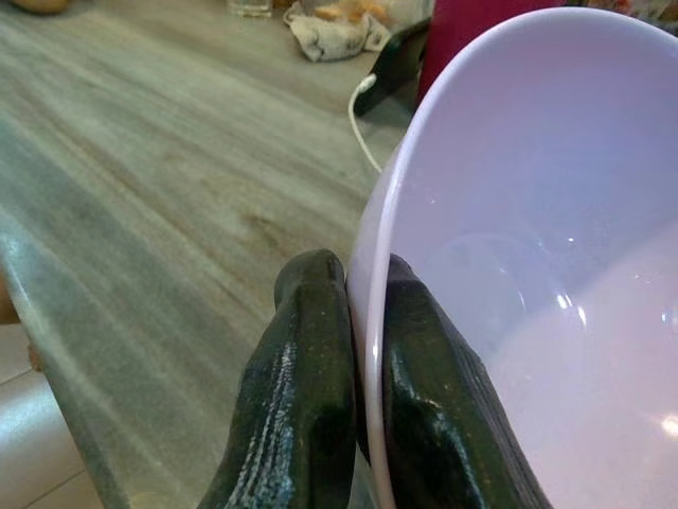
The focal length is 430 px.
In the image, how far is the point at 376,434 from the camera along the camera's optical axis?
6.1cm

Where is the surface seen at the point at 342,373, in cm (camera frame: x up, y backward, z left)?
(-1.7, -5.8, -0.1)

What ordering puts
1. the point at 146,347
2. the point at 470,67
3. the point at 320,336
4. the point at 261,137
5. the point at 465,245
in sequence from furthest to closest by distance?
the point at 261,137
the point at 146,347
the point at 465,245
the point at 470,67
the point at 320,336

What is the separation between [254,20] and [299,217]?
1.345 feet

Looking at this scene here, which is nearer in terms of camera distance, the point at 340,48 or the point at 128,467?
the point at 128,467

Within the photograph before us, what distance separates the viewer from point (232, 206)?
26.2 centimetres

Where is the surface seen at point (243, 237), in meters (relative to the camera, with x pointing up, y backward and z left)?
(0.005, -0.242, 0.053)

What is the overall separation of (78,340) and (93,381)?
23 millimetres

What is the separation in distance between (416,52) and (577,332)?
11.58 inches

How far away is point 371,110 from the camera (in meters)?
0.38

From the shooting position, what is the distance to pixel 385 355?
62 mm

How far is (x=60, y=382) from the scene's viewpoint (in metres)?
0.17

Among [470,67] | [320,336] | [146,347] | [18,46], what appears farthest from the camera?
[18,46]

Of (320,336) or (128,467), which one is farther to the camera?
(128,467)

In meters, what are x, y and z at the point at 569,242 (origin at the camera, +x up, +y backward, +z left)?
(0.001, -0.148, -0.081)

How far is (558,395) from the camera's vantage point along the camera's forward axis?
0.464 feet

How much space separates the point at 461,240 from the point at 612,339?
69mm

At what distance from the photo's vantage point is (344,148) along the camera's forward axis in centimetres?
32.6

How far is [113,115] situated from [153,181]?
10.4 cm

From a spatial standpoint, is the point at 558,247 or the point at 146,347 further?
the point at 146,347

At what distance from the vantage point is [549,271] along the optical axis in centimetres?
15.0

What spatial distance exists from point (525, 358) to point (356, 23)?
467 mm

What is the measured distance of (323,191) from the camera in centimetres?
28.2
